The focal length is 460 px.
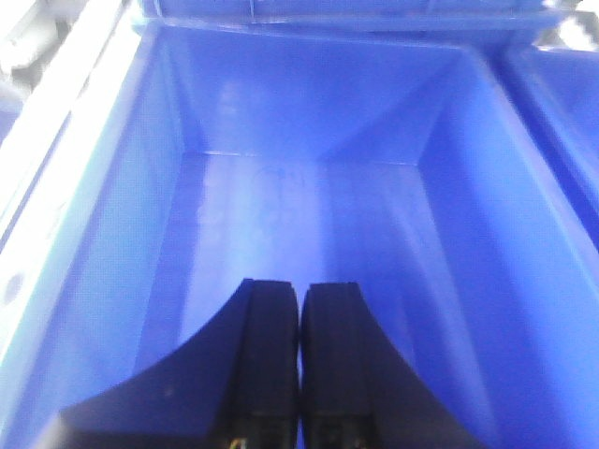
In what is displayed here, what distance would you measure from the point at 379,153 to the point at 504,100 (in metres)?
0.18

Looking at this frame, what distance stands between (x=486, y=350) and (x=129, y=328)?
304 millimetres

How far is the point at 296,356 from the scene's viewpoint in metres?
0.09

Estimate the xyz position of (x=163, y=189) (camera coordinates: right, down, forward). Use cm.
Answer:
(-13.0, -1.5, 48.1)

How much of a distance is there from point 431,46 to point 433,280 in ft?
0.82

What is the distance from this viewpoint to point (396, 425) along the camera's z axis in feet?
0.22

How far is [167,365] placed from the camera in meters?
0.08

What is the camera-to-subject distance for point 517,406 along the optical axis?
1.173 feet

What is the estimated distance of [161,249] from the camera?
475 millimetres

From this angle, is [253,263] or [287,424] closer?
[287,424]

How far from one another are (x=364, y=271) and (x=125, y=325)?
237mm

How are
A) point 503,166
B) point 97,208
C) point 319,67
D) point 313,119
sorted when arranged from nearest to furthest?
point 97,208 < point 503,166 < point 319,67 < point 313,119

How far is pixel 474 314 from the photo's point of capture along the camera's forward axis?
429 millimetres

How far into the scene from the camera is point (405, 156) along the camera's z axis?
0.60 m

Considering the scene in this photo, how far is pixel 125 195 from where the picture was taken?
360 mm

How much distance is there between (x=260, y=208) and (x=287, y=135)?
10.3 centimetres

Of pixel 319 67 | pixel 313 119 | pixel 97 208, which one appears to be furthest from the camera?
pixel 313 119

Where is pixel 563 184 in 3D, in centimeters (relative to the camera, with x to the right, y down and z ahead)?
(21.9, -1.5, 37.2)

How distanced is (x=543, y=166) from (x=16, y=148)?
570mm

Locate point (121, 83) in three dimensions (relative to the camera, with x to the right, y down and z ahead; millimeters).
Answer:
(-145, -104, 404)

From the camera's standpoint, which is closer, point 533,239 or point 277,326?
point 277,326

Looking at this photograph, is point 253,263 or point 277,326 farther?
point 253,263

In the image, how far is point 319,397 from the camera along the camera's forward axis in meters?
0.08
